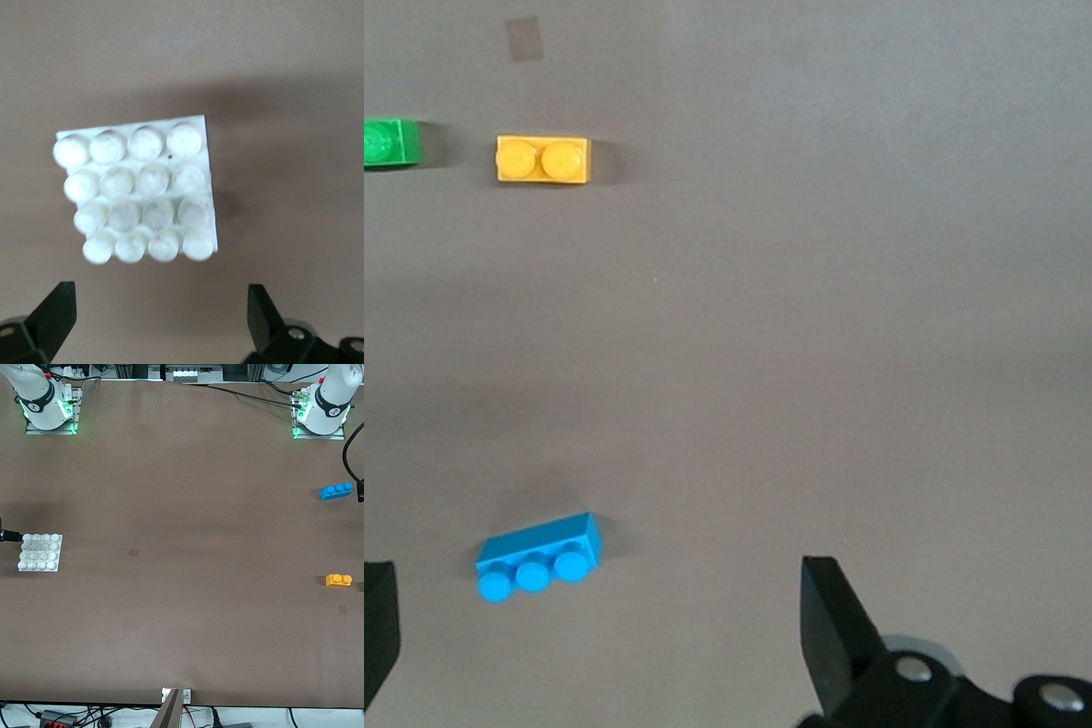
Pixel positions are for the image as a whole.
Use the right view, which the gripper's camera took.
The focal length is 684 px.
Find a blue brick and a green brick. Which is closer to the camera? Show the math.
Blue brick: pixel (539, 556), depth: about 54.8 cm
Green brick: pixel (366, 146), depth: about 45.6 cm
Depths: 45.6 < 54.8
Closer to the camera: green brick
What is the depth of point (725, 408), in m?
0.558
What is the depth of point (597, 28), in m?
0.493
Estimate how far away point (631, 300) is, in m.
0.538
